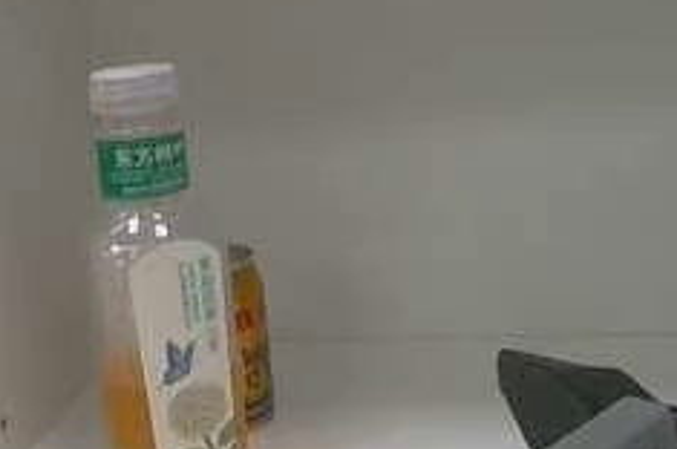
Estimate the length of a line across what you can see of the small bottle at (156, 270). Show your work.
Real span ≈ 5.8 cm
Edges: (93, 278), (221, 262)
Span in the image = √((221 - 93)² + (278 - 262)²) = 129 px
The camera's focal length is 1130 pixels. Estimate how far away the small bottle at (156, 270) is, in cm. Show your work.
Distance = focal length · real span / span in the image = 1130 · 5.8 / 129 = 50.8 cm
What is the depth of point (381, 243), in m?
0.705
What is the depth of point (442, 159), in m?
0.688
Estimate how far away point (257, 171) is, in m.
0.718
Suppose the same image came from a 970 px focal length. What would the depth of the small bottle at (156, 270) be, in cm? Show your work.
Distance = focal length · real span / span in the image = 970 · 5.8 / 129 = 43.6 cm
